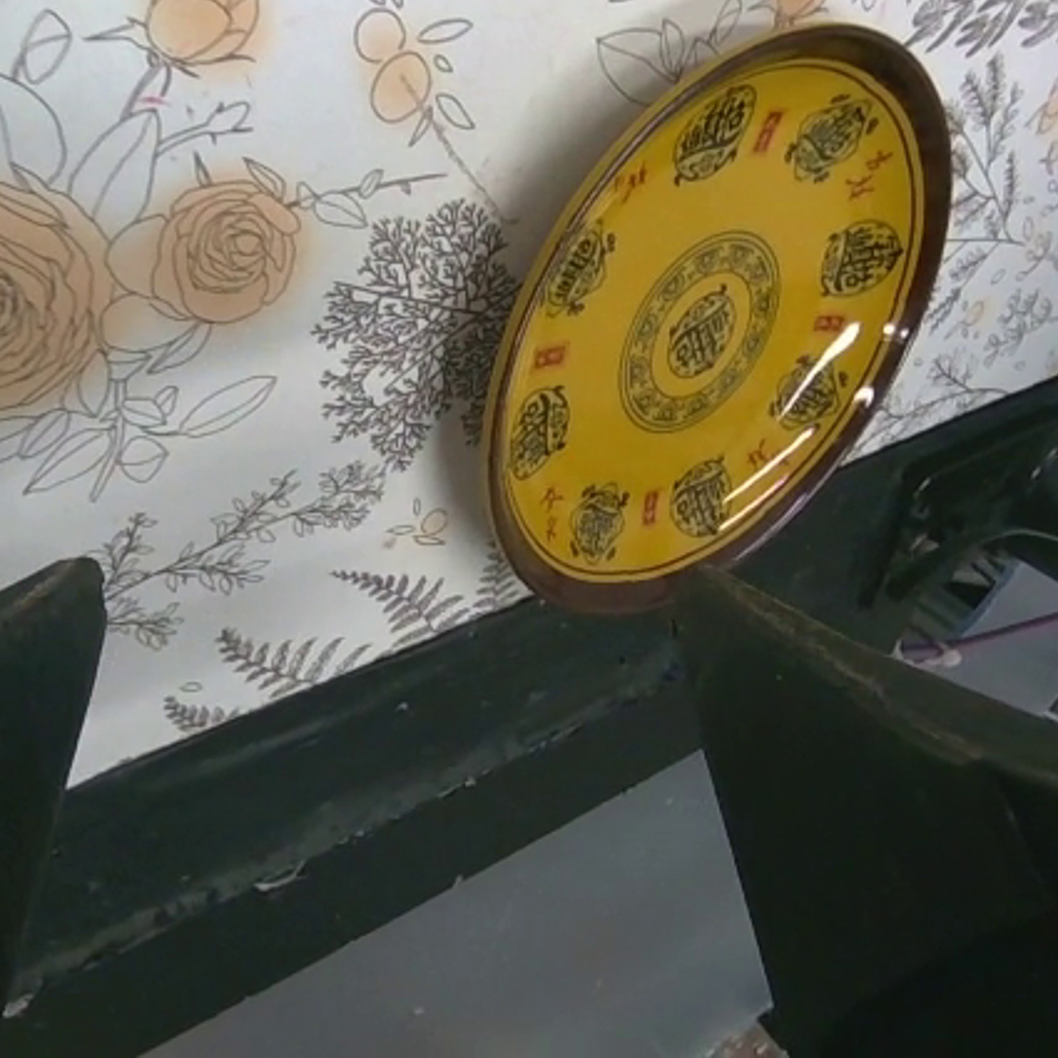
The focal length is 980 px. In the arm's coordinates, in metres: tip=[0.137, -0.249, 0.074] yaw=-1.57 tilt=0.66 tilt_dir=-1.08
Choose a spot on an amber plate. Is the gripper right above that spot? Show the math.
Amber plate: at (718, 312)
Where the gripper would land: (222, 428)
Error right in the image ≈ 0.132 m
Error up in the image ≈ -0.006 m (measured in the arm's xy plane; from this camera angle, the point appears above the landing spot)
Image right, in the arm's axes = (cos(yaw), sin(yaw)) = (cos(-1.57), sin(-1.57)) = (0.001, -1.000)
Image up, in the arm's axes = (-sin(yaw), cos(yaw)) = (1.000, 0.001)
Move = error right · image right + error up · image up = 0.132 · (0.001, -1.000) + (-0.006) · (1.000, 0.001) = (-0.006, -0.132) m
Target = tip + move = (0.137, -0.249) + (-0.006, -0.132) = (0.131, -0.381) m
Distance to move = √((-0.006)² + (-0.132)²) = 0.132 m
Lined up (within 0.02 m)? 0.132 ≥ 0.02, so no
